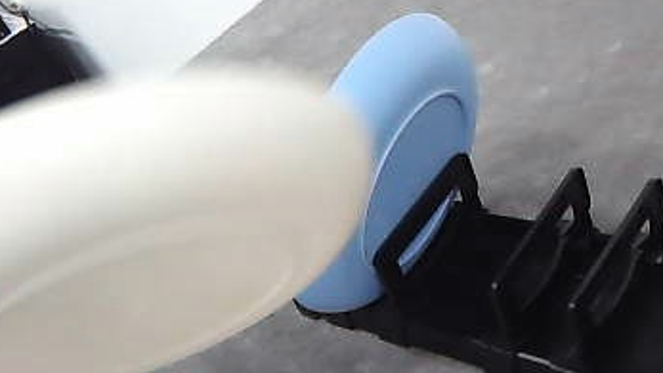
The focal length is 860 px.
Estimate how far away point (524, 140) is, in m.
0.682
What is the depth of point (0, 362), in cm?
30.3
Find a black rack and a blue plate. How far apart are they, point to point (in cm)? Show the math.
Black rack: at (625, 320), depth ≈ 50.3 cm
Blue plate: at (409, 85), depth ≈ 48.2 cm
Gap across the image ≈ 18.4 cm
Depth gap = 50.3 − 48.2 = 2.1 cm
Straight-line distance = √(gap across the image² + depth gap²) = √(18.4² + 2.1²) = 18.5 cm
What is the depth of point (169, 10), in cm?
144.5
